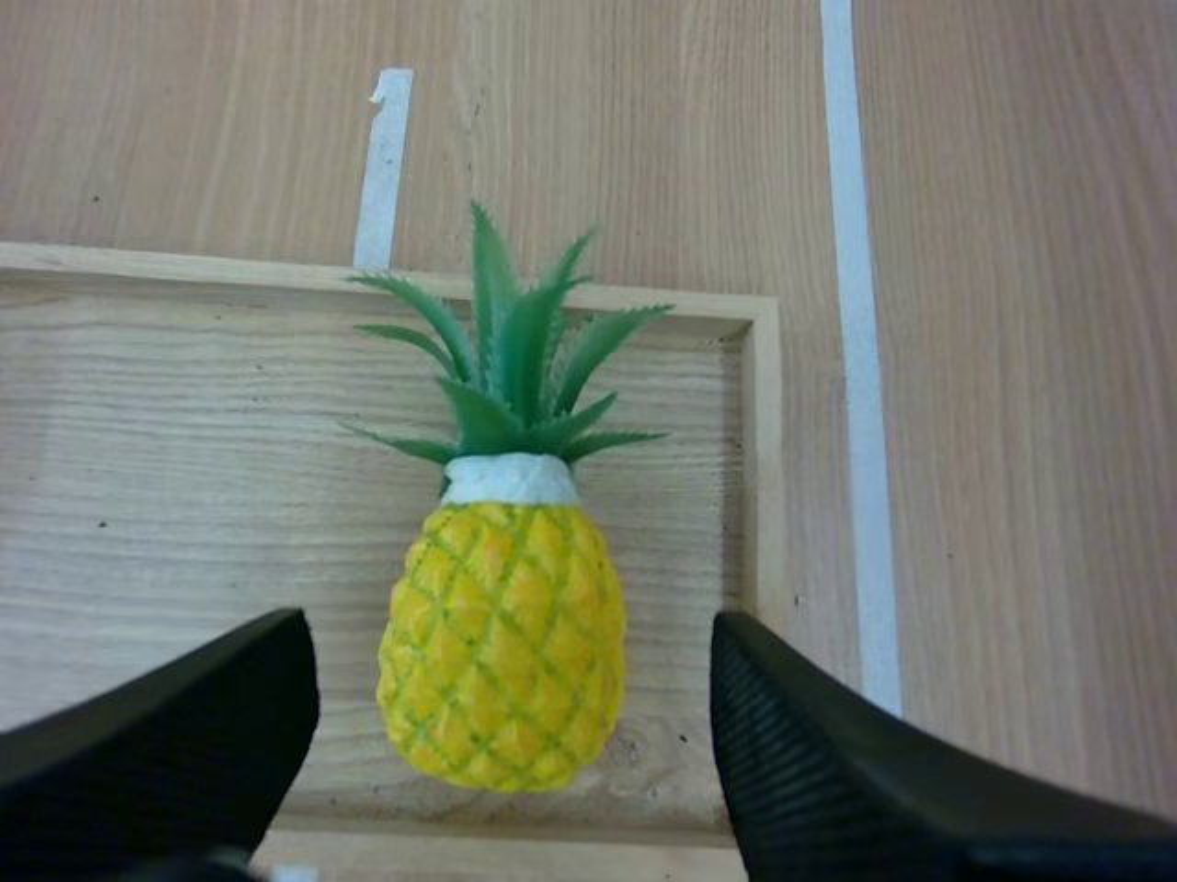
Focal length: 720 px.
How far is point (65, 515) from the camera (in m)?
0.20
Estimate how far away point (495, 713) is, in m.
0.14
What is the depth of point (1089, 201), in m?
0.26
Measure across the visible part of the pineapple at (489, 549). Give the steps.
True size ≈ 11.5 cm
Edge pixels: (469, 786), (513, 272)
Size in the image = √((513 - 469)² + (786 - 272)²) = 516 px
